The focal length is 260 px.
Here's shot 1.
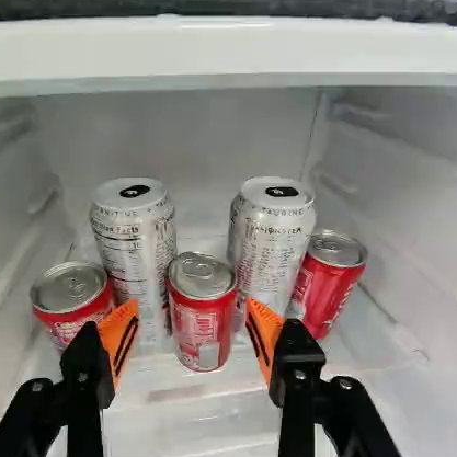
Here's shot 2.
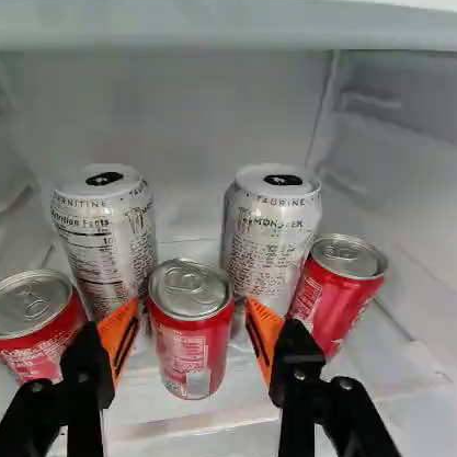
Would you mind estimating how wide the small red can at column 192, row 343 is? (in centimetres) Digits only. 5.0
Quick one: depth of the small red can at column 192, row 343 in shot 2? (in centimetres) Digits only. 16.2
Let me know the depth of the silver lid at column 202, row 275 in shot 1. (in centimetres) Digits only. 20.2
